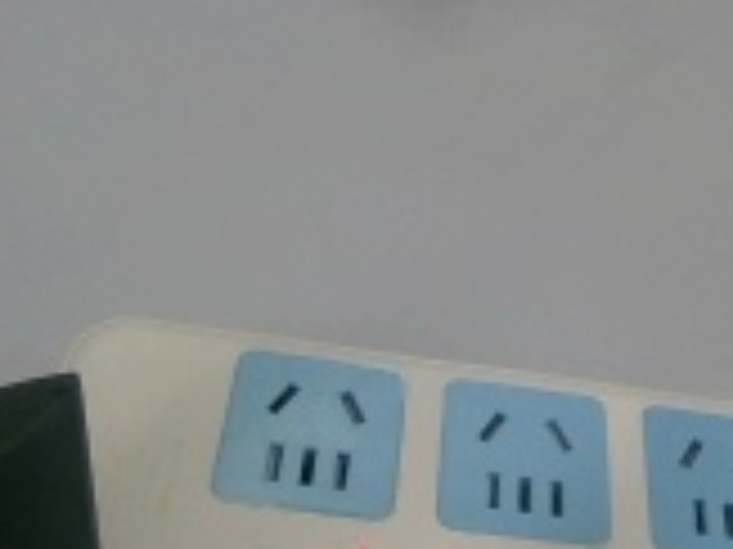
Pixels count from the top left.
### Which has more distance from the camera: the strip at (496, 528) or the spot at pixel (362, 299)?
spot at pixel (362, 299)

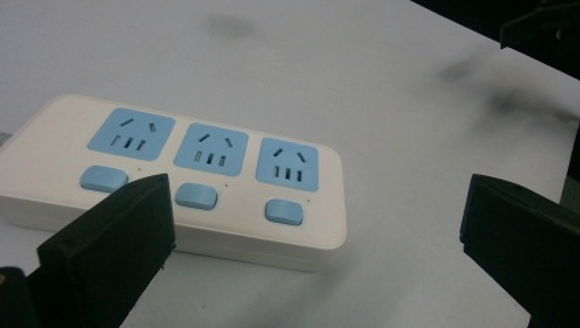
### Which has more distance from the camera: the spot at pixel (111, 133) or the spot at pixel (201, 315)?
spot at pixel (111, 133)

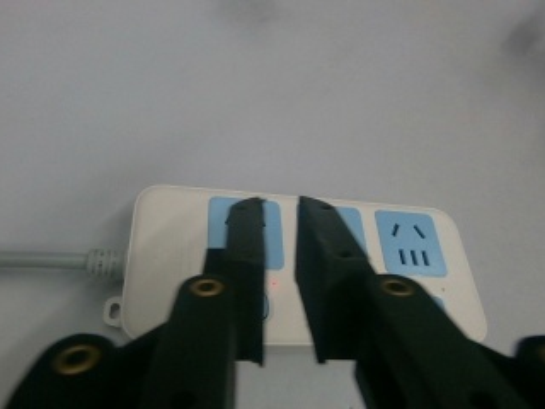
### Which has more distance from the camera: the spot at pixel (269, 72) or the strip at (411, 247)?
spot at pixel (269, 72)

